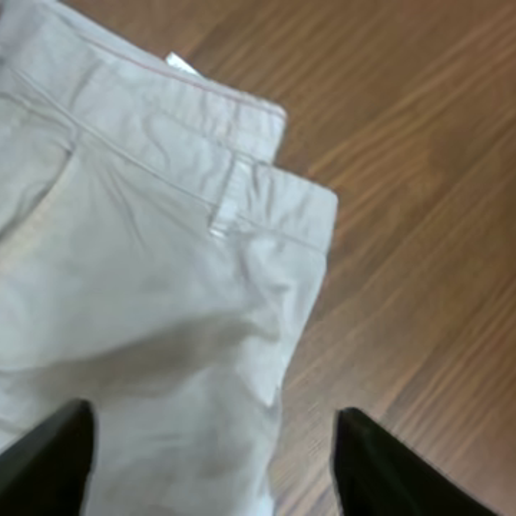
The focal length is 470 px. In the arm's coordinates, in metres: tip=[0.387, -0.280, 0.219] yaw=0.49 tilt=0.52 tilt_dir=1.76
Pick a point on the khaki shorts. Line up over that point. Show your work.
Khaki shorts: at (78, 248)
Going straight down, the gripper lands at: (162, 322)
Error right in the image: about -0.052 m
Error up in the image: about 0.046 m
Image right, in the arm's axes = (cos(yaw), sin(yaw)) = (cos(0.49), sin(0.49)) = (0.882, 0.471)
Image up, in the arm's axes = (-sin(yaw), cos(yaw)) = (-0.471, 0.882)
Move = error right * image right + error up * image up = -0.052 * (0.882, 0.471) + 0.046 * (-0.471, 0.882) = (-0.068, 0.016) m
New position = tip + move = (0.387, -0.280) + (-0.068, 0.016) = (0.319, -0.264) m
Length of the move = sqrt((-0.068)^2 + 0.016^2) = 0.070 m
Lined up to begin with (within 0.02 m)? 0.070 >= 0.02, so no
